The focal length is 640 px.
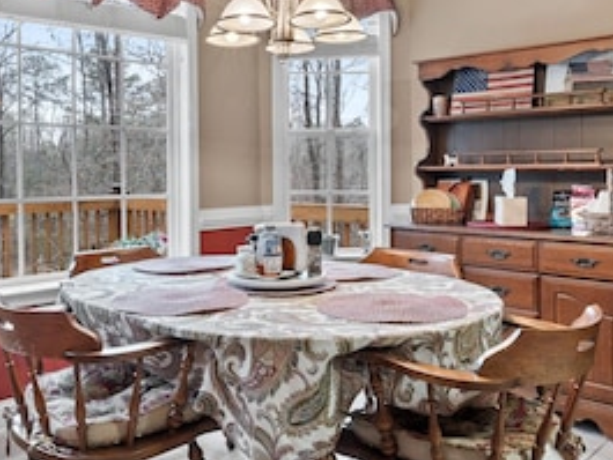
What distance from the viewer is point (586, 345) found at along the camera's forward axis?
5.08 ft

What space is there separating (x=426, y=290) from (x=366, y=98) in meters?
2.34

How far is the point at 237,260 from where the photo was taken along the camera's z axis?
245 centimetres

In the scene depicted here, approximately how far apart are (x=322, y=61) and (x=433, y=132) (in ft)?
2.91

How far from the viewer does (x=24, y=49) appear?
3.14 m

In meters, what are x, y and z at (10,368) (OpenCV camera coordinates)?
(-0.83, 0.38, 1.75)

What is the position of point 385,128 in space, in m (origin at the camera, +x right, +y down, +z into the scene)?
(0.50, -0.68, 4.14)

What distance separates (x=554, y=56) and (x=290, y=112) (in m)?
1.67

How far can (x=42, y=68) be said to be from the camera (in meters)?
3.22

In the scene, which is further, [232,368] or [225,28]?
[225,28]

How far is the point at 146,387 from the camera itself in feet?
6.44

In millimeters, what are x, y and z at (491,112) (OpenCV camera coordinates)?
(1011, -669, 3575)

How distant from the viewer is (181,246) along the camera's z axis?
3878 mm

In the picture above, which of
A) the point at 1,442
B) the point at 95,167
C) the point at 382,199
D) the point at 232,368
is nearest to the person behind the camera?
the point at 232,368

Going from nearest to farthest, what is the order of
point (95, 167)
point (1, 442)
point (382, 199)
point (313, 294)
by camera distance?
1. point (313, 294)
2. point (1, 442)
3. point (95, 167)
4. point (382, 199)

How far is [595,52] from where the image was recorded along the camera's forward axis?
3.33m

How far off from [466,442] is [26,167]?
2573mm

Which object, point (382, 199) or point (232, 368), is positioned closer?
point (232, 368)

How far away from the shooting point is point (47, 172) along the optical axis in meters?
3.29

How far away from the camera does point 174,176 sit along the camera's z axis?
3878mm

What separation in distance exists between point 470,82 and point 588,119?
2.25ft

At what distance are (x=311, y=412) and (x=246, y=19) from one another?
134 centimetres

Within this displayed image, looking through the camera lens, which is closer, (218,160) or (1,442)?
(1,442)
